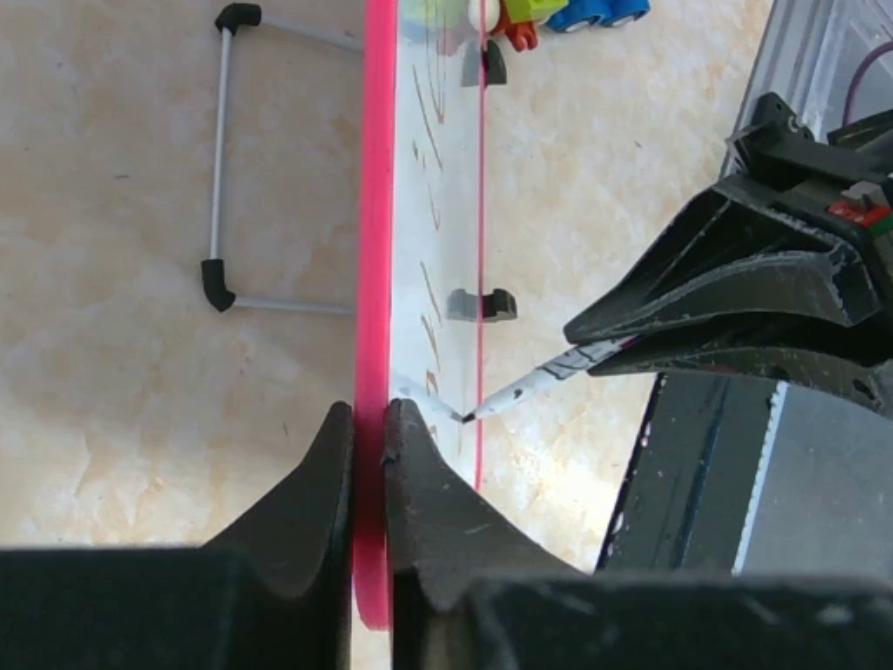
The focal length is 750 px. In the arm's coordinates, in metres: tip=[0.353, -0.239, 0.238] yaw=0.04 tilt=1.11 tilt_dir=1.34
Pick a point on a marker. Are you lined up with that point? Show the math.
Marker: at (575, 361)
Where the gripper would land, going straight down: (146, 437)
Offset right in the image ≈ 0.138 m
Offset up in the image ≈ 0.029 m
Image right, in the arm's axes = (cos(yaw), sin(yaw)) = (cos(0.04), sin(0.04)) = (0.999, 0.040)
Image up, in the arm's axes = (-sin(yaw), cos(yaw)) = (-0.040, 0.999)
Move = offset right × image right + offset up × image up = 0.138 × (0.999, 0.040) + 0.029 × (-0.040, 0.999) = (0.137, 0.034) m
New position = tip + move = (0.353, -0.239) + (0.137, 0.034) = (0.490, -0.205) m
Distance to move = √(0.137² + 0.034²) = 0.141 m
Lined up (within 0.02 m)? 0.141 ≥ 0.02, so no
